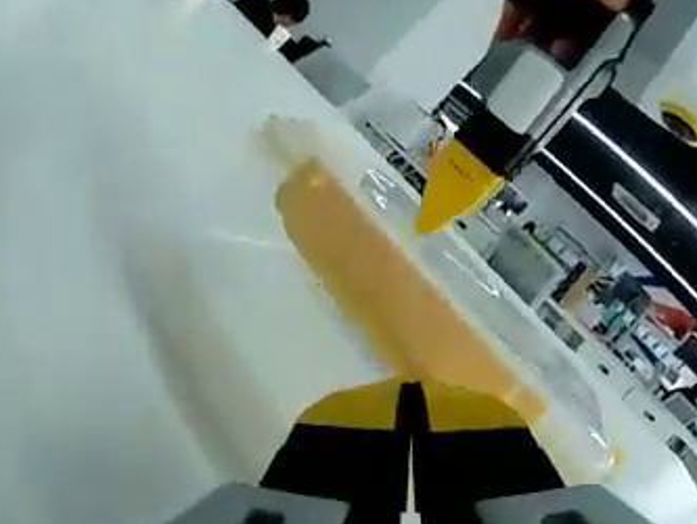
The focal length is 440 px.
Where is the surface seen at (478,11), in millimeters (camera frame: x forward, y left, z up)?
(2941, -983, 1943)

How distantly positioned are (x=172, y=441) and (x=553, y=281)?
2.191m

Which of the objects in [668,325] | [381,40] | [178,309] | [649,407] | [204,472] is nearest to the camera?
[204,472]

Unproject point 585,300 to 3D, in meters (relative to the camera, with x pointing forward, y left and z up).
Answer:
(2.468, -1.449, -0.285)

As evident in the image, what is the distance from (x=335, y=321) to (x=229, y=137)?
0.240 meters

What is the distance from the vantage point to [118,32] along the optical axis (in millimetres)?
390

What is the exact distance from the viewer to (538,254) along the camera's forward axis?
211.7cm

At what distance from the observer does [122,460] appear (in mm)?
119

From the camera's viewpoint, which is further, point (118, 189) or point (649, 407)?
point (649, 407)

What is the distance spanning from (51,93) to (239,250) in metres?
0.166

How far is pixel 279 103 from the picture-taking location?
80.4 cm

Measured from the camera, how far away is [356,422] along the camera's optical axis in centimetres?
9.2

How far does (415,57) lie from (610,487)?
10.214 feet

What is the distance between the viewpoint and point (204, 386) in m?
0.174

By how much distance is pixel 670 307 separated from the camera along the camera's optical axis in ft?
13.085

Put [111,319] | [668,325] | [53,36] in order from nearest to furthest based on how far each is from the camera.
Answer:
[111,319] < [53,36] < [668,325]

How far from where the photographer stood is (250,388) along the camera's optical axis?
19.4 centimetres

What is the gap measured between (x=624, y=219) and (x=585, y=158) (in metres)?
0.799

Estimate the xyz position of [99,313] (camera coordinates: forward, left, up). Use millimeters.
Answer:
(157, 100, -24)

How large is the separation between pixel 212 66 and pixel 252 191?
355mm

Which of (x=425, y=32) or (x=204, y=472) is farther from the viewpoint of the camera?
(x=425, y=32)

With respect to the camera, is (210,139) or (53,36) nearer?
(53,36)

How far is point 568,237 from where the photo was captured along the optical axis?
4460 millimetres
